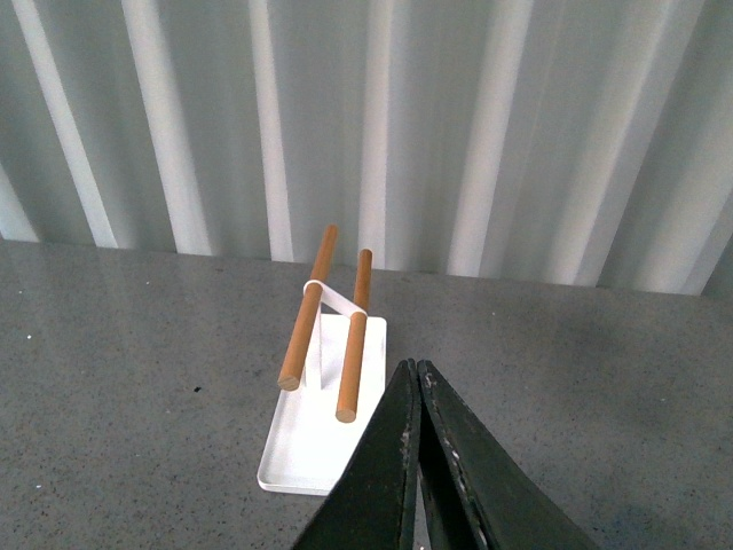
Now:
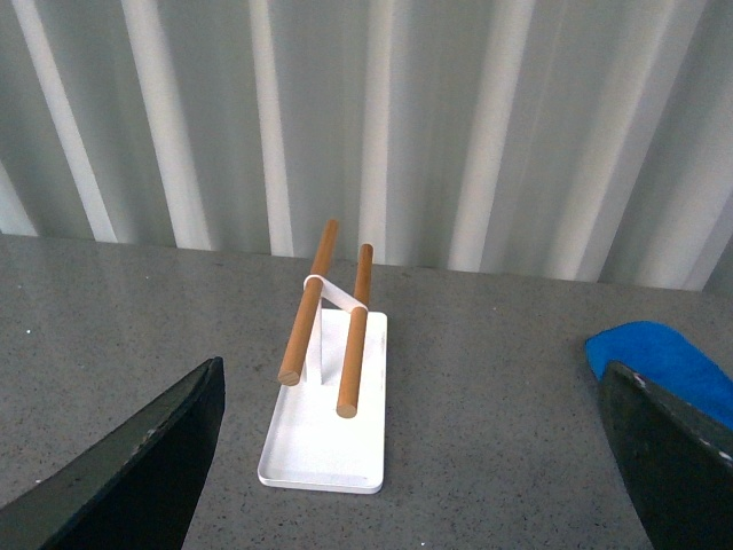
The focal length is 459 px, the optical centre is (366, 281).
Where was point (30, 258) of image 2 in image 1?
[31, 263]
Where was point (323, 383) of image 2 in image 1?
[322, 388]
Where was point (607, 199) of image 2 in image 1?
[605, 204]
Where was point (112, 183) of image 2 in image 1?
[113, 189]
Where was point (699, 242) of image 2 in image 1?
[697, 246]
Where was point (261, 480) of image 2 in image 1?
[261, 485]
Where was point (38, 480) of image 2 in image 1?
[38, 485]
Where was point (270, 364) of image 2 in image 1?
[270, 369]
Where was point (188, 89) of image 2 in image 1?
[188, 96]
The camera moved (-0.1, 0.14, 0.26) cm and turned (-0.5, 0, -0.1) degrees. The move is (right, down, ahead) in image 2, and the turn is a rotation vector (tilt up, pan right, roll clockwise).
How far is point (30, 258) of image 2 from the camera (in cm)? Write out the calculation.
Same point in image 1: (31, 263)
Lens distortion: small
Corrected for the turn = (31, 263) rotated by (0.5, 0, 0.1) degrees = (31, 258)
Disparity in x = 31 - 30 = 1 px, too small to triangulate
Depth ~ 69.5 cm
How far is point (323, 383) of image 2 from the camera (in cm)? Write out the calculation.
Same point in image 1: (322, 388)
Lens distortion: small
Corrected for the turn = (322, 388) rotated by (0.5, 0, 0.1) degrees = (322, 384)
Disparity in x = 322 - 323 = -1 px, too small to triangulate
Depth ~ 48.9 cm
